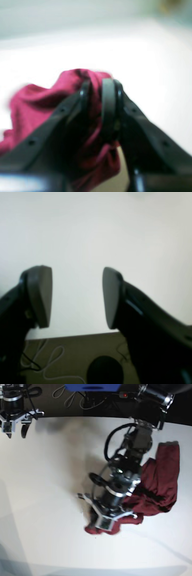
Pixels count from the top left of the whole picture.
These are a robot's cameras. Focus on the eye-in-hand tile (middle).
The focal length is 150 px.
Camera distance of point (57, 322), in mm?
About 175 mm.
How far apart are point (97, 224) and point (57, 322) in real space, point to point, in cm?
Roughly 15.4 cm.
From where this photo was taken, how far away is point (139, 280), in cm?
Roughly 22.6 cm from the viewpoint.
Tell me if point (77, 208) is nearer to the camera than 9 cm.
No
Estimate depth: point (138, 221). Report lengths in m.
Close to 0.250 m.
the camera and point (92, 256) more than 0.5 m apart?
No
